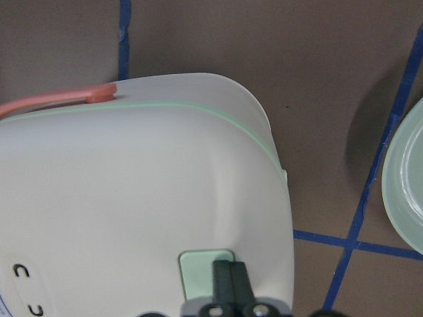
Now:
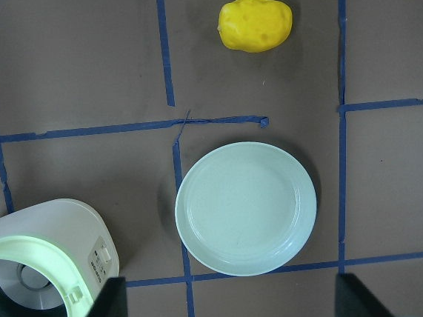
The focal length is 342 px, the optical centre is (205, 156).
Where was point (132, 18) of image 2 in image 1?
out of view
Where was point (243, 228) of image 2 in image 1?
out of view
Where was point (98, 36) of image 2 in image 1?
out of view
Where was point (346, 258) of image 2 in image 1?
out of view
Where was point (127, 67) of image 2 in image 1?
out of view
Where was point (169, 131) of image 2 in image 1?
out of view
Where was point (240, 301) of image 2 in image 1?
[411, 293]
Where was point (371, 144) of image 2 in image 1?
out of view
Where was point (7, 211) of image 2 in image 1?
[118, 76]
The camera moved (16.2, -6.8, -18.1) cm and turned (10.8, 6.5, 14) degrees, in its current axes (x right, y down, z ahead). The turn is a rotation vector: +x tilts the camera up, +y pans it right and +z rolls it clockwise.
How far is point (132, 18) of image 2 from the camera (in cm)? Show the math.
Match in image 1: out of view, so can't triangulate
Depth by eye ≈ 44.7 cm
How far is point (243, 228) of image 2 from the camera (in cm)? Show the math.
Match in image 1: out of view, so can't triangulate
Depth by eye ≈ 50.7 cm
